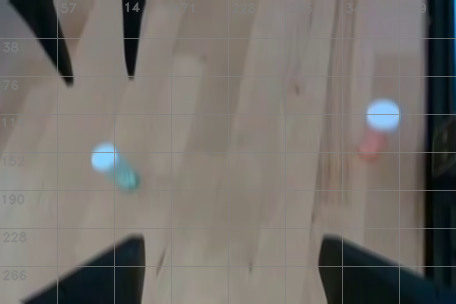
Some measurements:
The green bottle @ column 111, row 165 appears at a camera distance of 354 millimetres.
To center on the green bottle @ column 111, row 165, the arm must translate left.
